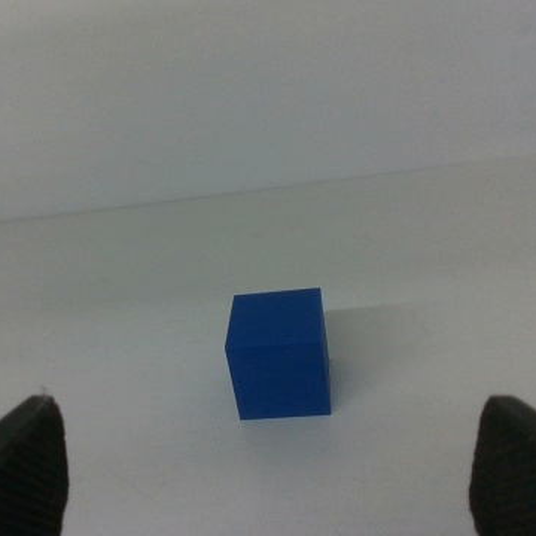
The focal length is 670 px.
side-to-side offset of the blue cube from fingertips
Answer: 1.4 cm right
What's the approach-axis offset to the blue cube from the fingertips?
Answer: 20.0 cm
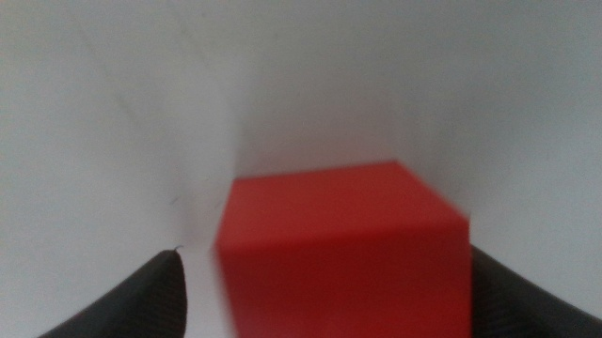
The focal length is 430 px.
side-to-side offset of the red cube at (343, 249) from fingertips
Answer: 0.6 cm right
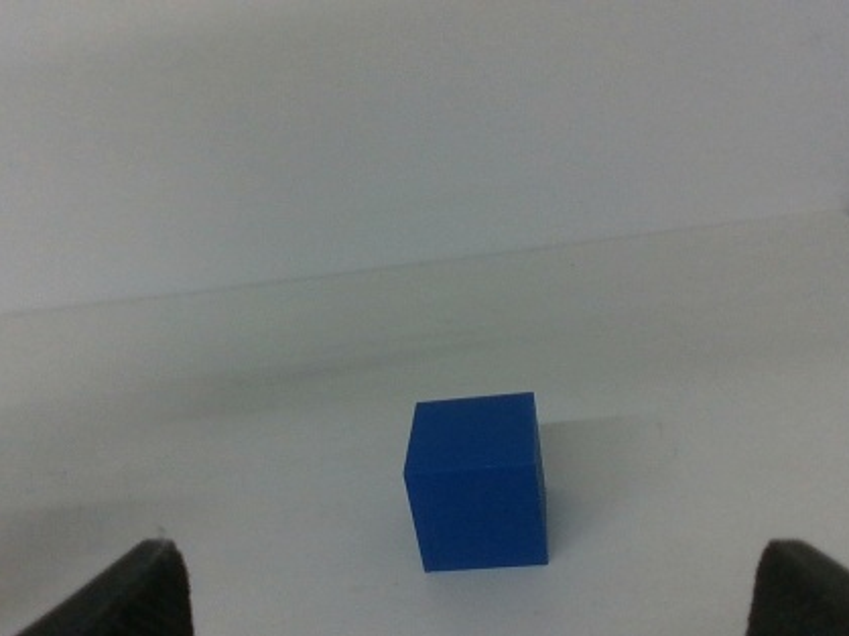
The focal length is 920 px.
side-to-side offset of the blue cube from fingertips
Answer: 1.3 cm right
